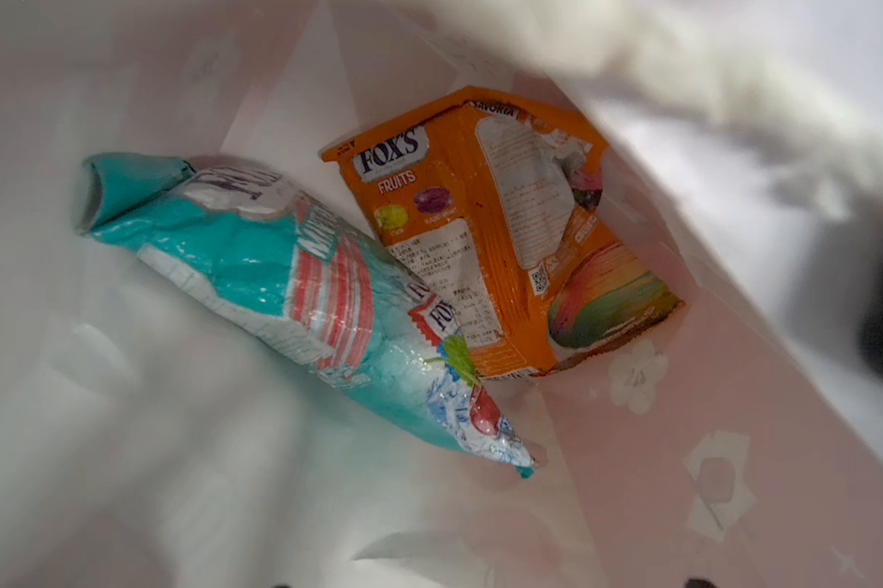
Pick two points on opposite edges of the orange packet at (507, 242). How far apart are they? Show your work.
Actual size ~ 12.2 cm
Endpoints: (440, 99), (566, 367)
Apparent size = sqrt((566 - 440)**2 + (367 - 99)**2) = 296 px
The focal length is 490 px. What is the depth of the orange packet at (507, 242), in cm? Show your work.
Depth = focal length * actual size / apparent size = 490 * 12.2 / 296 = 20.2 cm
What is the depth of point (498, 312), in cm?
21.7
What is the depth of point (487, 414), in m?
0.20
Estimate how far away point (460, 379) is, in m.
0.20
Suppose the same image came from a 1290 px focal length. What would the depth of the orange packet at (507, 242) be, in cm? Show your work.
Depth = focal length * actual size / apparent size = 1290 * 12.2 / 296 = 53.2 cm
